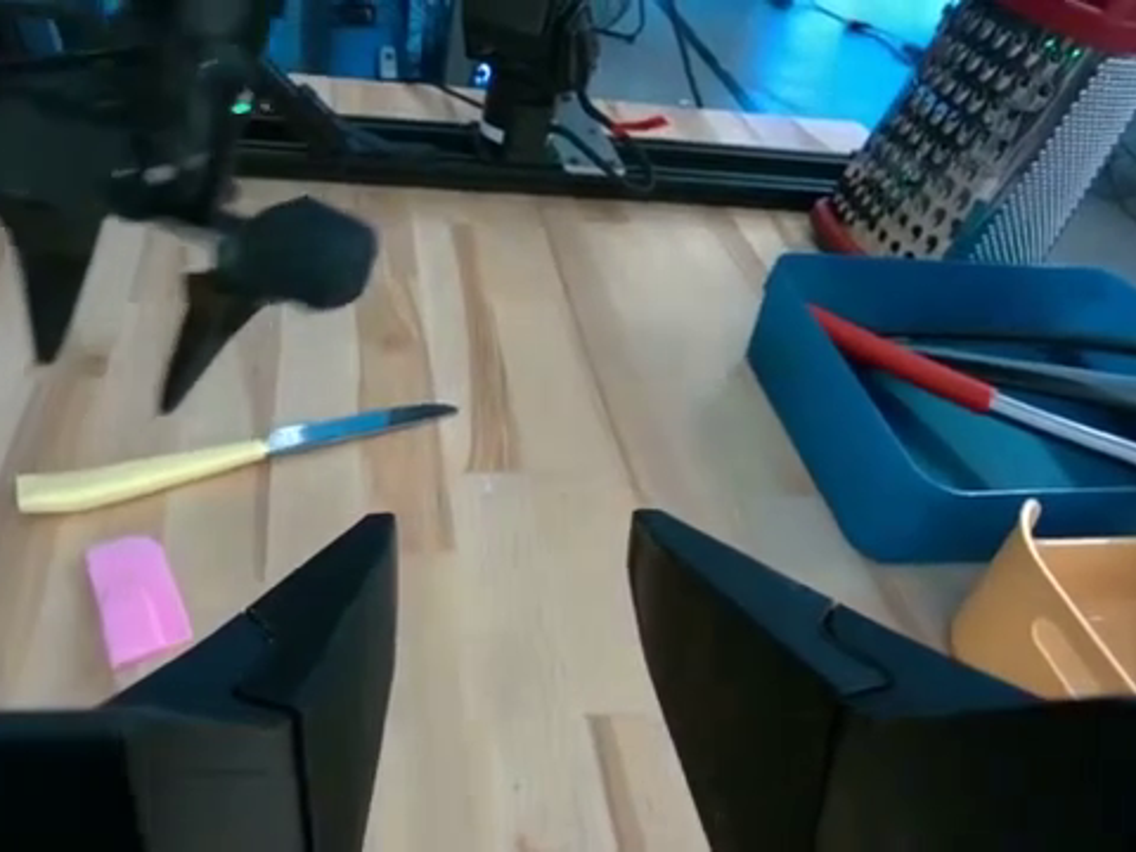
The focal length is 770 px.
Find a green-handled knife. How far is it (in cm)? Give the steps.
Pixel: (84, 488)
Edge pixels: (16, 499), (414, 425)
Size in pixels = √((414 - 16)² + (499 - 425)²) = 405 px
Actual size ≈ 19.0 cm
Depth = focal length · actual size / size in pixels = 770 · 19.0 / 405 = 36.1 cm
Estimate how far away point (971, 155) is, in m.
0.486
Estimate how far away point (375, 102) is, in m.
0.663
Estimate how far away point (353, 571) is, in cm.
8.4
